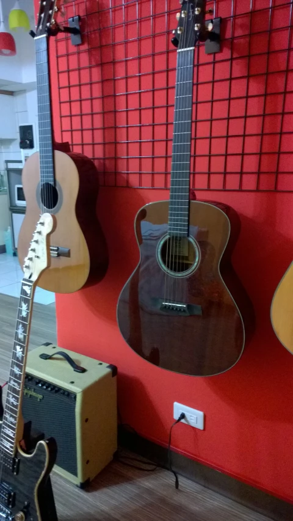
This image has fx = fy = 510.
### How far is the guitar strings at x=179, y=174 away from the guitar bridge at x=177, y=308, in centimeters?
They're about 34.3 cm apart.

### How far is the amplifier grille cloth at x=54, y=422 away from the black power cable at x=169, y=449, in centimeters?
They're about 37.3 cm apart.

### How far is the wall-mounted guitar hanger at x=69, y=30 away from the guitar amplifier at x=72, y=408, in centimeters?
They're about 110.2 cm apart.

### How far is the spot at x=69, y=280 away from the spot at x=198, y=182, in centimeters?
They're about 47.2 cm apart.

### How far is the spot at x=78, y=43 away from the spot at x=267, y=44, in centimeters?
They're about 57.3 cm apart.

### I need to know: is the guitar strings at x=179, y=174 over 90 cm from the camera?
yes

